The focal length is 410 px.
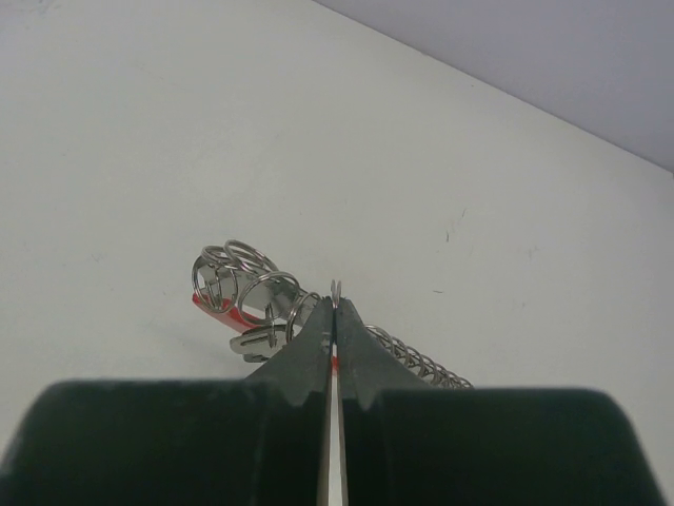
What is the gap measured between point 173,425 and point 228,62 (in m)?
0.537

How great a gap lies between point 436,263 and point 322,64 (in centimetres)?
29.8

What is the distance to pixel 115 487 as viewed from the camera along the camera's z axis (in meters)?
0.029

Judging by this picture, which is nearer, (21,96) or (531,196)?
(21,96)

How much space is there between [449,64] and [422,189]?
235 mm

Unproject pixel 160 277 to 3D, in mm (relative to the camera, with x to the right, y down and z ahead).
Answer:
(-155, 17, 357)

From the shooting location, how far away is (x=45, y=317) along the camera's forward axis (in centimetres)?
32.3

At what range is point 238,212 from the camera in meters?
0.403

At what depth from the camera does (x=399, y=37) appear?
57.6 centimetres

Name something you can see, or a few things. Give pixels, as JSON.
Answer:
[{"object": "keyring", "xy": [245, 275]}, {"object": "keys", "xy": [259, 339]}, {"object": "red tag", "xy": [206, 305]}]

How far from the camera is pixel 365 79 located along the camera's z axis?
0.530m

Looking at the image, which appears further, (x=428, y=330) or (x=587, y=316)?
(x=587, y=316)

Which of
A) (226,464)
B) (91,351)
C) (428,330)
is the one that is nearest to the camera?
(226,464)

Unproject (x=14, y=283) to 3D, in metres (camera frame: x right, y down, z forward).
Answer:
(-0.263, 0.020, 0.330)

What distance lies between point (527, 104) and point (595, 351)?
35.0cm

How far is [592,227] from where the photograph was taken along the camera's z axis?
49.5 cm

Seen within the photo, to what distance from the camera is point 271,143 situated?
0.450m

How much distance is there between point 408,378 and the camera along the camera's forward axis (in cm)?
7.9
